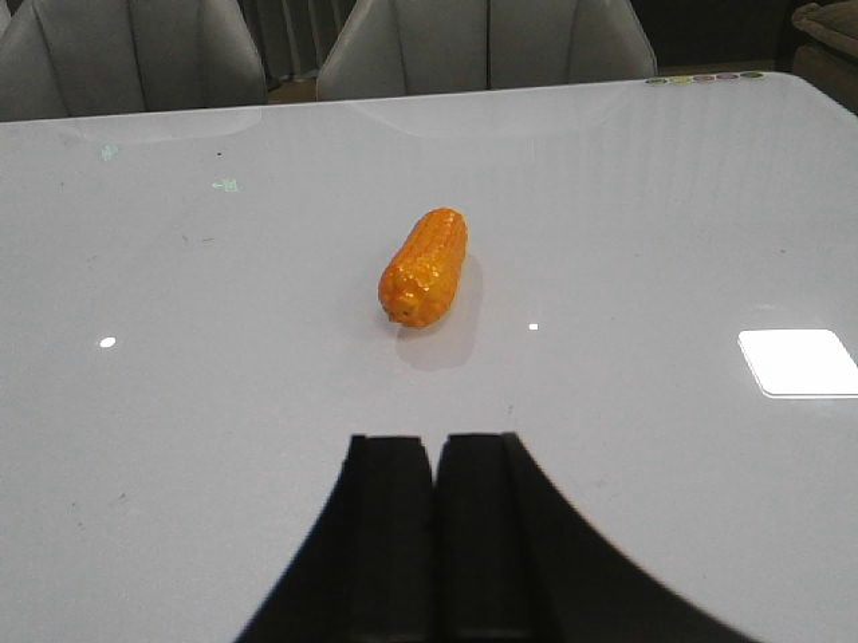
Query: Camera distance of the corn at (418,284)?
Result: 40.0 centimeters from the camera.
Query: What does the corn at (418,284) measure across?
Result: Approximately 4.4 centimeters.
